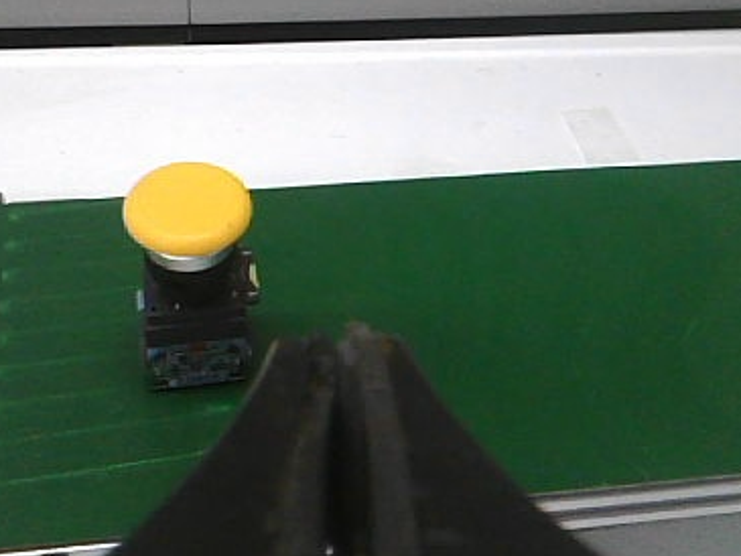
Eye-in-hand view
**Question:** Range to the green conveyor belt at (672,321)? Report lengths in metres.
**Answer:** 0.370 m.

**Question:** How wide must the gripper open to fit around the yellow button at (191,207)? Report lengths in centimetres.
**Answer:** 3.7 cm.

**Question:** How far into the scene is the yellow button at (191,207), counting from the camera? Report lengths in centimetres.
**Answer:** 29.6 cm.

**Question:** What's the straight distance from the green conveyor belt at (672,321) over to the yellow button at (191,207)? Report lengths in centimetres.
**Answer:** 18.8 cm.

